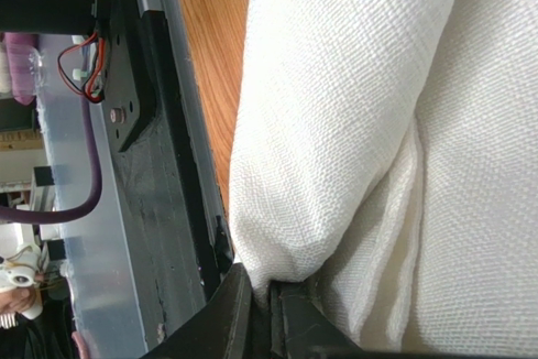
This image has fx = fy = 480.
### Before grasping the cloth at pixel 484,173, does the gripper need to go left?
no

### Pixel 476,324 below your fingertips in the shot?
yes

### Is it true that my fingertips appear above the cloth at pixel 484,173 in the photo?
no

